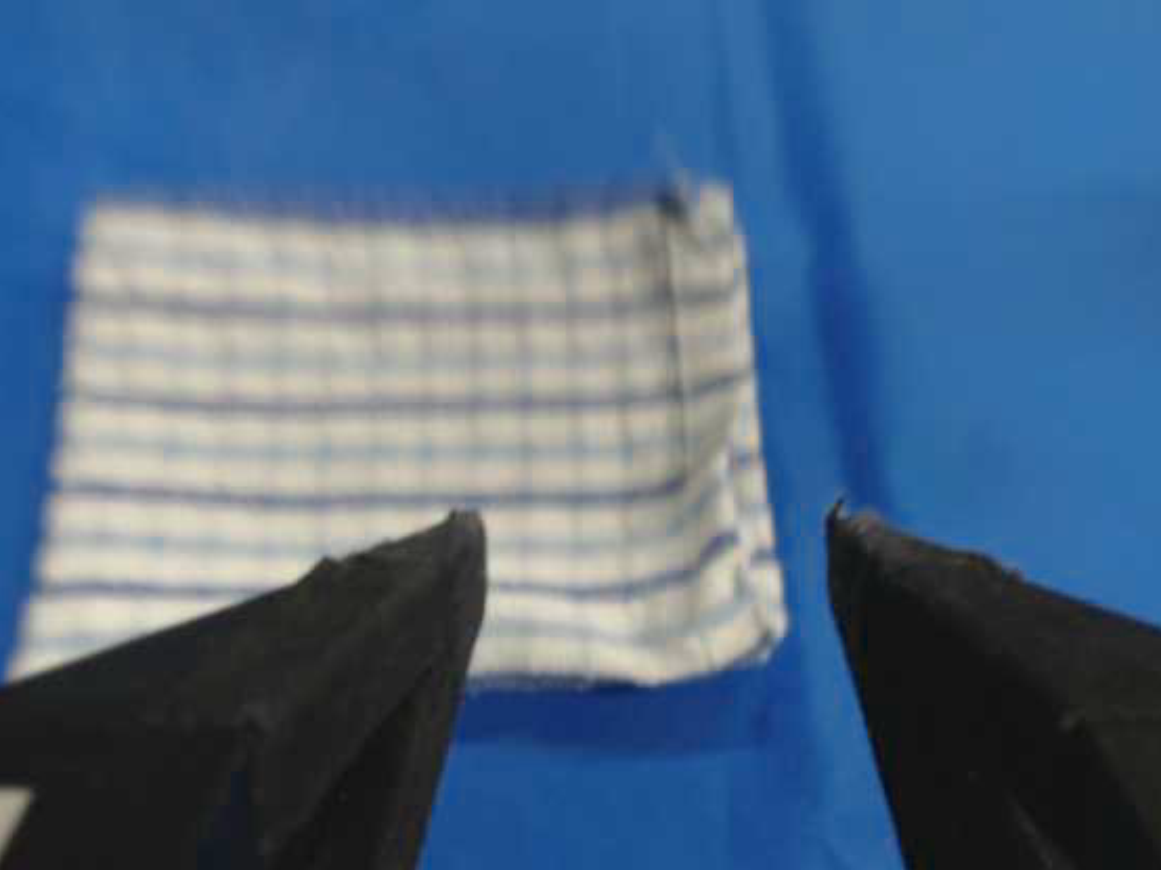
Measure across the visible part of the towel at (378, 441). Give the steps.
Physical span ≈ 18.6 cm
Endpoints: (56, 450), (760, 432)
Apparent span = √((760 - 56)² + (450 - 432)²) = 704 px
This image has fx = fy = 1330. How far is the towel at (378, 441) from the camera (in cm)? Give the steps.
Distance from the camera = focal length · physical span / apparent span = 1330 · 18.6 / 704 = 35.1 cm
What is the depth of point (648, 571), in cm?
33.6
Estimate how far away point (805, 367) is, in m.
0.362
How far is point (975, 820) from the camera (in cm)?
11.5
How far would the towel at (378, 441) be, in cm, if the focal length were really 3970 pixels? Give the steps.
Distance from the camera = focal length · physical span / apparent span = 3970 · 18.6 / 704 = 104.9 cm
